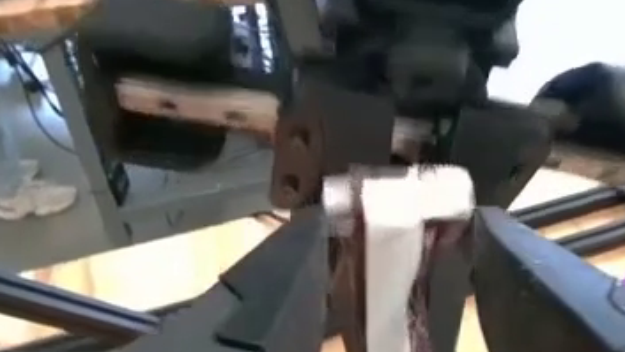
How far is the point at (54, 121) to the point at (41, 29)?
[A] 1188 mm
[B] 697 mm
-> A
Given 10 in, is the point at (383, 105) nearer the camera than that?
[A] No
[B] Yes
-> B
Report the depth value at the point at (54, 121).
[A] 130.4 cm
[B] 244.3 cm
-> B
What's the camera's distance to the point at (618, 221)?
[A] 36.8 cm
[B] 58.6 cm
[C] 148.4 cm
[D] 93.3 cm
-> B
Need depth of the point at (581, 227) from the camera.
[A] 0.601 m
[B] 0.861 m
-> A
